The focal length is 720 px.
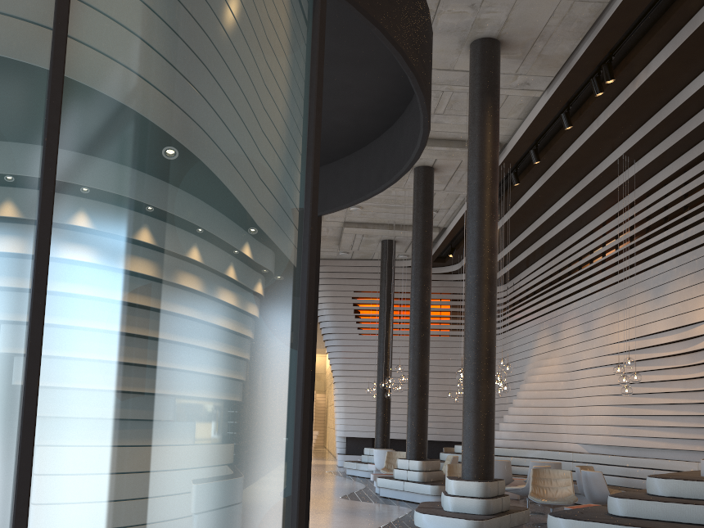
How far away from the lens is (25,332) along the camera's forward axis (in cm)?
137

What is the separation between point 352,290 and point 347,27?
18843mm

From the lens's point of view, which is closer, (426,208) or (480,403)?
(480,403)

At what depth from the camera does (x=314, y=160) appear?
183 cm

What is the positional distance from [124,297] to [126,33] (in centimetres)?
56

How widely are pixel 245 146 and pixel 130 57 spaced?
1.00 feet

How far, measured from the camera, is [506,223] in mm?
15986

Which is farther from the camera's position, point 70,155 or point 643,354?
point 643,354

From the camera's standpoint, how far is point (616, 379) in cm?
1265

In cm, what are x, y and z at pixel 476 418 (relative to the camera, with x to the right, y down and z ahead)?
(142, 177, 814)

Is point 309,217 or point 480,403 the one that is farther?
point 480,403

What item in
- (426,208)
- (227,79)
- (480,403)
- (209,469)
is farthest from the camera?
(426,208)

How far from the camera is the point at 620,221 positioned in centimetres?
1316

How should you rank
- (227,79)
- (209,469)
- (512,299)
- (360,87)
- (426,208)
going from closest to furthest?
(209,469) → (227,79) → (360,87) → (426,208) → (512,299)

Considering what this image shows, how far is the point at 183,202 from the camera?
5.20ft

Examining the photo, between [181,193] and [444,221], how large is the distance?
16008 millimetres

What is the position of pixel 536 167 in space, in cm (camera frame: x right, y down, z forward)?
(328, -169, 1316)

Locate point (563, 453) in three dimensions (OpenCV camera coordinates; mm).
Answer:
(4116, 3681, 13762)

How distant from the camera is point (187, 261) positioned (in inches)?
61.7

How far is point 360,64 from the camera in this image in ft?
9.81

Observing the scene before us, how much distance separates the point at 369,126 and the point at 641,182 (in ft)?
32.0

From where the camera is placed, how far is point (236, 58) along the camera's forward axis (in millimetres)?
1731

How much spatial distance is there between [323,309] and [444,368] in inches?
158
